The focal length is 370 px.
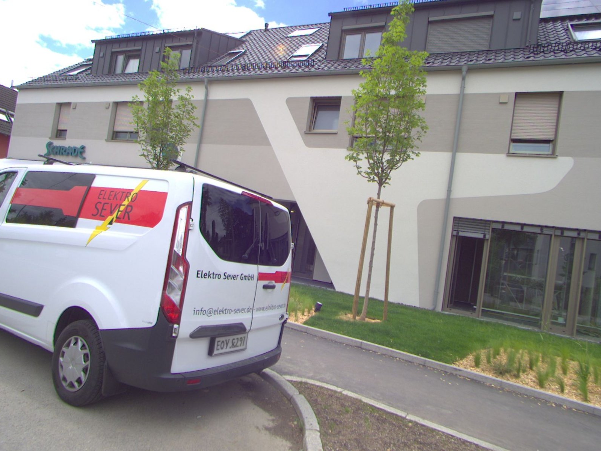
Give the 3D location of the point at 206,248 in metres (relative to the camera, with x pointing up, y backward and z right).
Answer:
(-0.17, -2.87, -0.73)

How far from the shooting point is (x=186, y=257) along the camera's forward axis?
274 cm

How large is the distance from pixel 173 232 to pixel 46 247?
146cm

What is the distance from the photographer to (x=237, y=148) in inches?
546

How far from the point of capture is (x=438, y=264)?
10.7m

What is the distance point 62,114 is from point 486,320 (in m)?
20.3

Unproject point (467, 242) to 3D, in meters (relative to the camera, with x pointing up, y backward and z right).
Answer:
(-0.71, -15.28, 6.90)

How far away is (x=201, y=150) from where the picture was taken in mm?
14494

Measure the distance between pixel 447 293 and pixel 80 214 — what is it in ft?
32.3

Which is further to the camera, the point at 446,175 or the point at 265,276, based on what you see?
the point at 446,175

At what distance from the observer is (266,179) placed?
1321 cm

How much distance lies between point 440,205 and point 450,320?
3.63m

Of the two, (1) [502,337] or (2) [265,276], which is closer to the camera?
(2) [265,276]

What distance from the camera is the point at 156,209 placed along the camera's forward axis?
294 centimetres

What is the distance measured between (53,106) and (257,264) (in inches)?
785

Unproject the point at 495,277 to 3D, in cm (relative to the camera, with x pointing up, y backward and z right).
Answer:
(-139, -1023, 541)

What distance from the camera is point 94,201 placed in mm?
3248

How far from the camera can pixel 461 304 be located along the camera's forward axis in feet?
45.5

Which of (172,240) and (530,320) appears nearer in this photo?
(172,240)

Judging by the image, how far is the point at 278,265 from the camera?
3.63m

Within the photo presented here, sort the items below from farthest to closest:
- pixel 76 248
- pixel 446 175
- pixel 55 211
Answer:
pixel 446 175
pixel 55 211
pixel 76 248

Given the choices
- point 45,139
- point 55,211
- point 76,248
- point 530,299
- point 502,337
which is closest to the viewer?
point 76,248

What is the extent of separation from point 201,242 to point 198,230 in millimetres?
96
